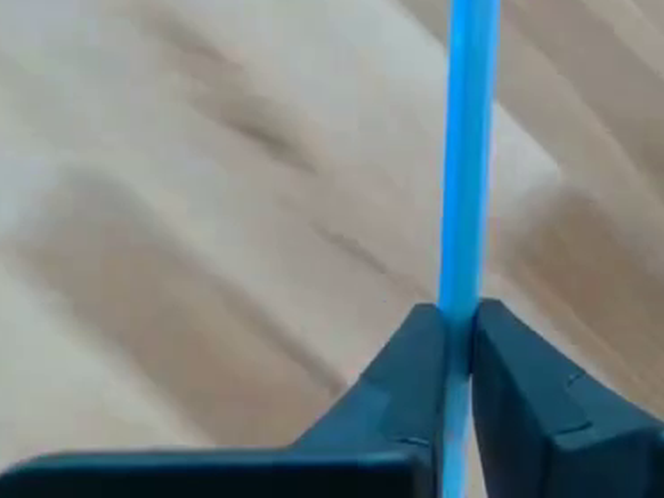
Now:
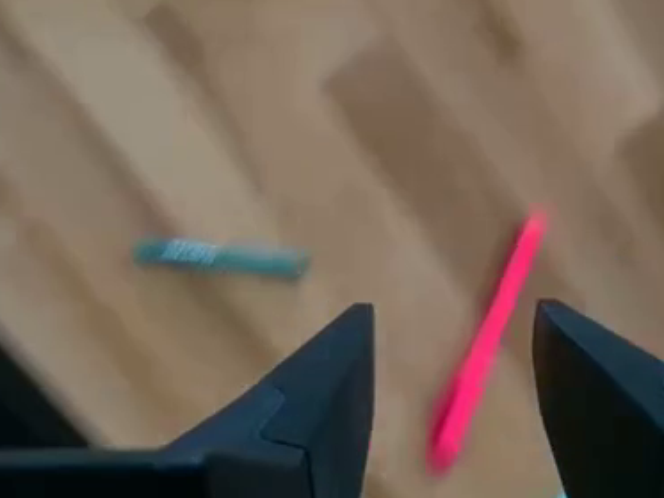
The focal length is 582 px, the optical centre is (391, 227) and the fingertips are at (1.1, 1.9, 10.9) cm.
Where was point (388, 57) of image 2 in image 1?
[99, 197]
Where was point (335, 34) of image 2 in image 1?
[4, 178]
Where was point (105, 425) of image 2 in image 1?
out of view
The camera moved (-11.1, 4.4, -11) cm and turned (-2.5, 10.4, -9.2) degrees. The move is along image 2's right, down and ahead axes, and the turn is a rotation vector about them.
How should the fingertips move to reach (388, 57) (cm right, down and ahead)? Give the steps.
Match in image 1: (99, 197)
Lens distortion: small
Without the rotation = (99, 197) rotated by (2.5, -10.4, 9.2) degrees = (-38, 105)
Disparity in x = -38 - 388 = -426 px
Pixels from centre = -38 - 391 = -429 px
Depth = (focal length * move right - pixels from centre * move ahead) / disparity = (582 * (-11.1) - (-429) * (-11)) / (-426) = (-6460.2 - 4719) / (-426) = -11179.2 / (-426) = 26.2 cm
Right of the camera = (x - centre x) * depth / focal length = (388 - 391) * 26.2 / 582 = -0.1 cm
Down from the camera = (y - centre y) * depth / focal length = (57 - 227) * 26.2 / 582 = -7.7 cm
From the fingertips = (right, down, depth) - fingertips = (-0.1, -7.7, 26.2) - (1.1, 1.9, 10.9) = (-1.2, -9.6, 15.3) cm
Between the fingers? no
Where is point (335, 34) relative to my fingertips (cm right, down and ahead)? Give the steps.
Match in image 1: (4, 178)
Lens distortion: small
Without the rotation = (4, 178) rotated by (2.5, -10.4, 9.2) degrees = (-157, 62)
Disparity in x = -157 - 335 = -492 px
Pixels from centre = -157 - 391 = -548 px
Depth = (focal length * move right - pixels from centre * move ahead) / disparity = (582 * (-11.1) - (-548) * (-11)) / (-492) = (-6460.2 - 6028) / (-492) = -12488.2 / (-492) = 25.4 cm
Right of the camera = (x - centre x) * depth / focal length = (335 - 391) * 25.4 / 582 = -2.4 cm
Down from the camera = (y - centre y) * depth / focal length = (34 - 227) * 25.4 / 582 = -8.4 cm
From the fingertips = (right, down, depth) - fingertips = (-2.4, -8.4, 25.4) - (1.1, 1.9, 10.9) = (-3.5, -10.3, 14.5) cm
Between the fingers? no
